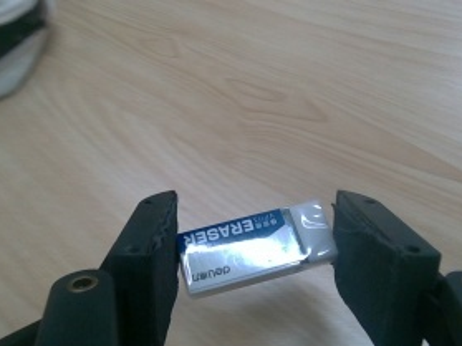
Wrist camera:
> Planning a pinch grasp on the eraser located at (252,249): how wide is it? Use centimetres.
1.6 centimetres
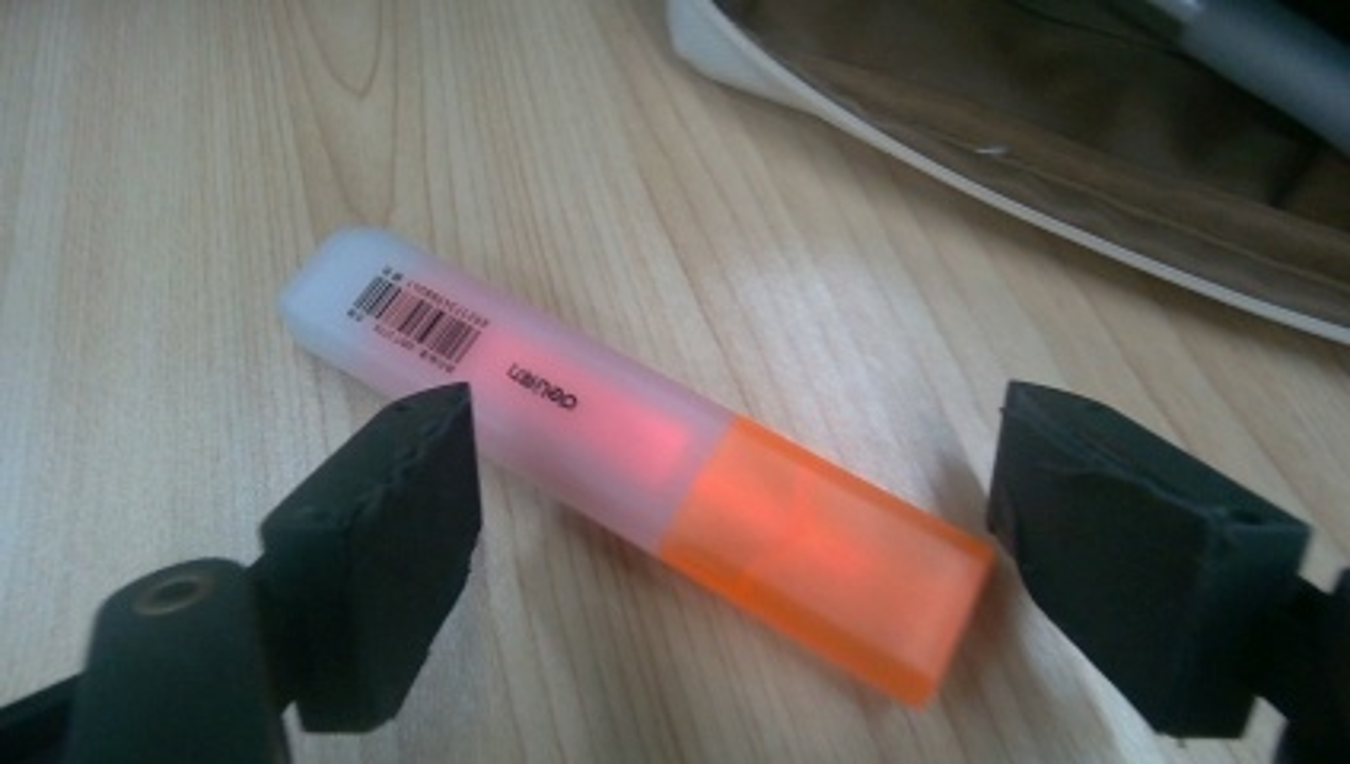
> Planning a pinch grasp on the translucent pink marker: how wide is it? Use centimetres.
2.3 centimetres
